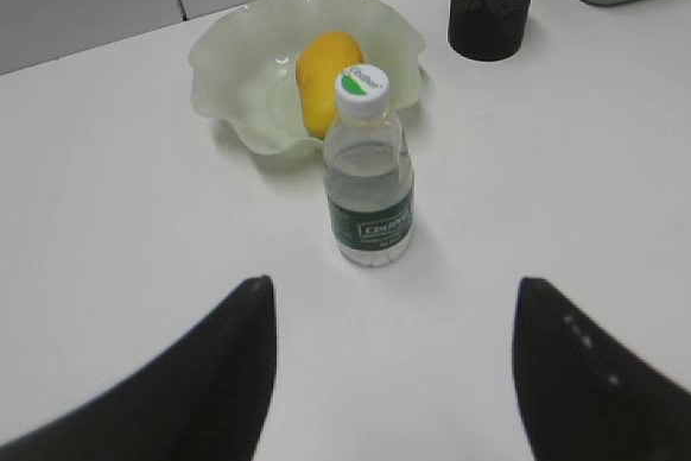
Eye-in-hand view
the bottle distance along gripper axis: 23.2 cm
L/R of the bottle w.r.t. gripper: left
